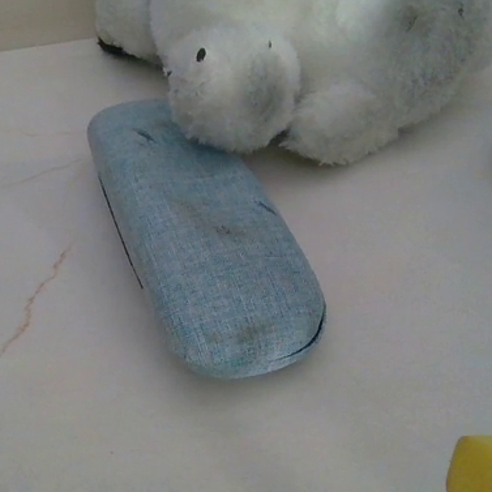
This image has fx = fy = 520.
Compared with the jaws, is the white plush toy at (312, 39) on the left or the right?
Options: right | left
right

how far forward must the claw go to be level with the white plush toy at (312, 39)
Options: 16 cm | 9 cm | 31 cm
16 cm

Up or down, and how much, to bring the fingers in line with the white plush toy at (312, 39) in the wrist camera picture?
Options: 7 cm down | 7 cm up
7 cm up

